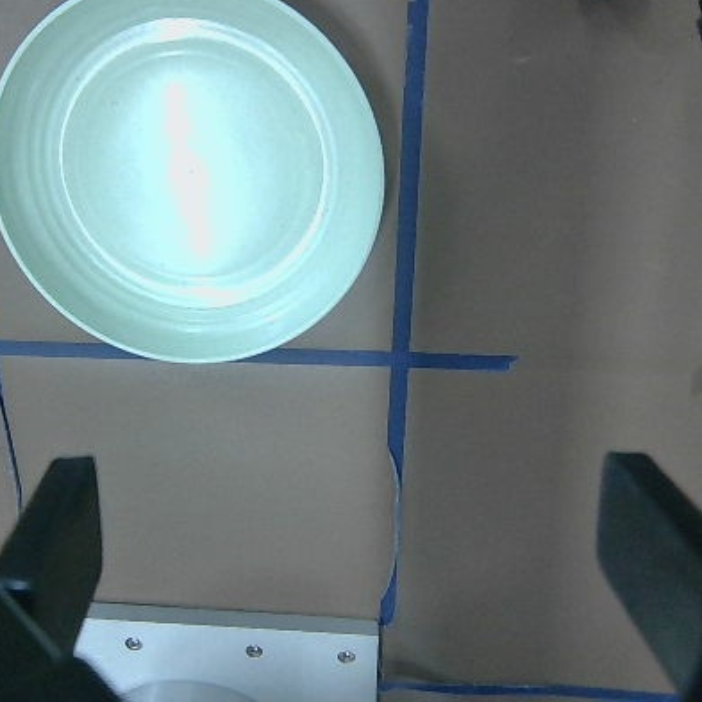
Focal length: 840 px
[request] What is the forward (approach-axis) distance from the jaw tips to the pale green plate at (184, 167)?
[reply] 27.5 cm more.
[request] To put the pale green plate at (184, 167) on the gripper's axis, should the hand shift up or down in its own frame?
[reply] It's up in the gripper's frame.
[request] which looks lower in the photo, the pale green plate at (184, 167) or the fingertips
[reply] The fingertips are lower in the photo.
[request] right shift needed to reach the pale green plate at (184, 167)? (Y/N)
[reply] N
